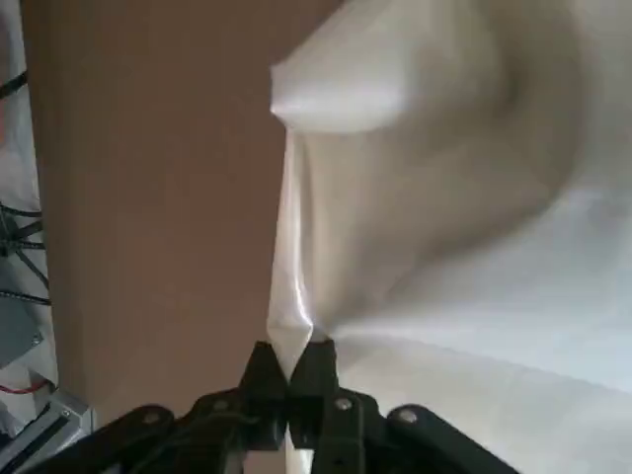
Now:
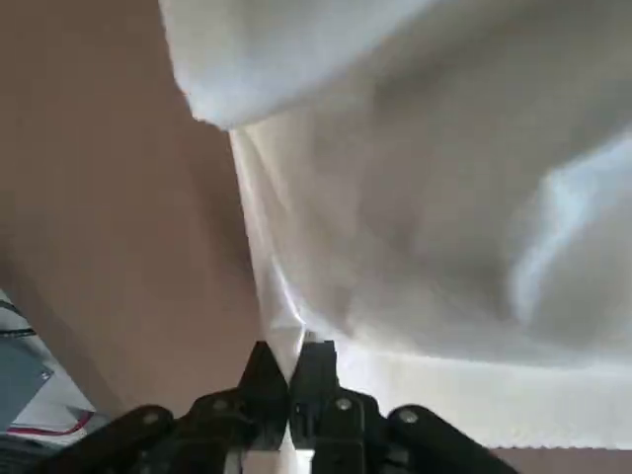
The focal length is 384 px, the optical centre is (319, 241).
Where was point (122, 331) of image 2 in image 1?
[127, 333]
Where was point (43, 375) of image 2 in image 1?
[35, 340]
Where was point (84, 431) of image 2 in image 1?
[33, 397]
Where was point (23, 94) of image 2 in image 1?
[157, 169]
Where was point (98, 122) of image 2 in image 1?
[197, 206]
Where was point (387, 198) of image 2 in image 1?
hidden
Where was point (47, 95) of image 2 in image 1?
[173, 177]
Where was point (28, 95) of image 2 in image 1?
[160, 171]
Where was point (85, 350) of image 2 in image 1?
[84, 333]
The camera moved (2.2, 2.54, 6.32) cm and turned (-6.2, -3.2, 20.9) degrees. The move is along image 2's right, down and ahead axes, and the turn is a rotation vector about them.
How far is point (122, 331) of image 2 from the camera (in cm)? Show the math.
Match in image 1: (127, 333)
Lens distortion: small
Without the rotation = (127, 333) rotated by (6.2, 3.2, -20.9) degrees = (193, 344)
Shift in x = 193 - 122 = 71 px
Pixels from centre = 193 - 319 = -126 px
Depth = (focal length * move right - pixels from centre * move ahead) / shift = (384 * 2.2 - (-126) * 6.32) / 71 = (844.8 - (-796.32)) / 71 = 1641.12 / 71 = 23.1 cm
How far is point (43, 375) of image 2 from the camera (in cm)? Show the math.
Match in image 1: (35, 340)
Lens distortion: small
Without the rotation = (35, 340) rotated by (6.2, 3.2, -20.9) degrees = (118, 379)
Shift in x = 118 - 43 = 75 px
Pixels from centre = 118 - 319 = -201 px
Depth = (focal length * move right - pixels from centre * move ahead) / shift = (384 * 2.2 - (-201) * 6.32) / 75 = (844.8 - (-1270.32)) / 75 = 2115.12 / 75 = 28.2 cm
